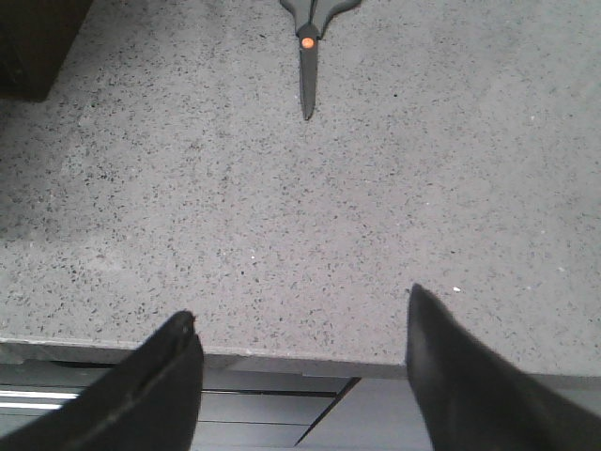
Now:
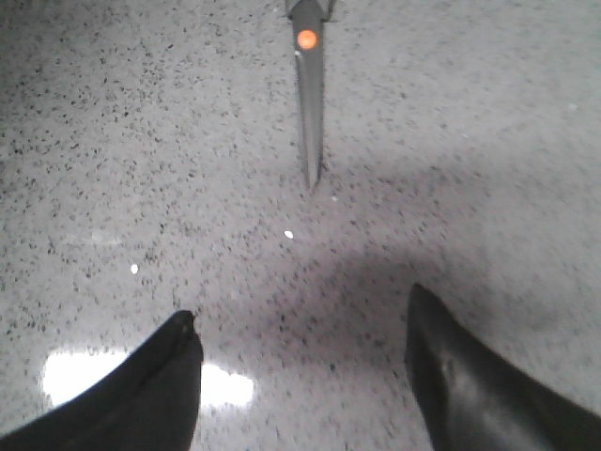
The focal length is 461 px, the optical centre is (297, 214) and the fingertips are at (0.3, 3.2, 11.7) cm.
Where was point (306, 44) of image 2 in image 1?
[307, 45]
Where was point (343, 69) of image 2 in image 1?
[330, 63]
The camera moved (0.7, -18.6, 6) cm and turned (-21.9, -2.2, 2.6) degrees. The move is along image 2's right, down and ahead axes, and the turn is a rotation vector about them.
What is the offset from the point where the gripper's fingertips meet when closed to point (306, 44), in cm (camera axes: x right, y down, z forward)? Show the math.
Match in image 1: (307, 45)
Lens distortion: small
Corrected for the turn = (307, 45) rotated by (21.9, 2.2, -2.6) degrees = (315, -203)
Shift in y = -203 − 44 = -247 px
Pixels from centre = -203 − 214 = -417 px
Depth = (focal length × move down − pixels from centre × move ahead) / shift = (461 × (-18.6) − (-417) × 6) / (-247) = (-8574.6 − (-2502)) / (-247) = -6072.6 / (-247) = 24.6 cm
Right of the camera = (x − centre x) × depth / focal length = (306 − 297) × 24.6 / 461 = 0.5 cm
Down from the camera = (y − centre y) × depth / focal length = (44 − 214) × 24.6 / 461 = -9.1 cm
Offset = (right, down, depth) − fingertips = (0.5, -9.1, 24.6) − (0.3, 3.2, 11.7) = (0.2, -12.3, 12.9) cm
Would closing now pinch that exact spot? no
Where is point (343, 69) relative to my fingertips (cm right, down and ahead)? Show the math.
Match in image 1: (330, 63)
Lens distortion: small
Corrected for the turn = (330, 63) rotated by (21.9, 2.2, -2.6) degrees = (345, -177)
Shift in y = -177 − 69 = -246 px
Pixels from centre = -177 − 214 = -391 px
Depth = (focal length × move down − pixels from centre × move ahead) / shift = (461 × (-18.6) − (-391) × 6) / (-246) = (-8574.6 − (-2346)) / (-246) = -6228.6 / (-246) = 25.3 cm
Right of the camera = (x − centre x) × depth / focal length = (343 − 297) × 25.3 / 461 = 2.5 cm
Down from the camera = (y − centre y) × depth / focal length = (69 − 214) × 25.3 / 461 = -8.0 cm
Offset = (right, down, depth) − fingertips = (2.5, -8.0, 25.3) − (0.3, 3.2, 11.7) = (2.2, -11.2, 13.6) cm
Would closing now pinch that exact spot? no
